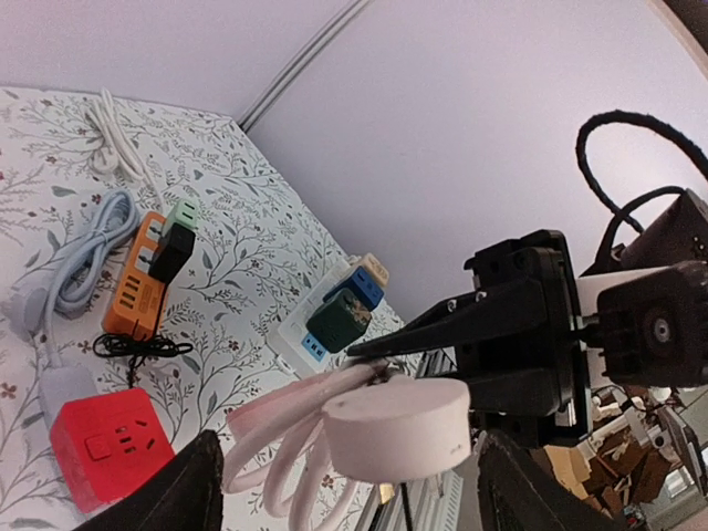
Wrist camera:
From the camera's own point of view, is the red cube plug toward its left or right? left
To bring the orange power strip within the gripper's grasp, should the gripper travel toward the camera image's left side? yes
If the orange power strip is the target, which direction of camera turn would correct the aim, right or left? left
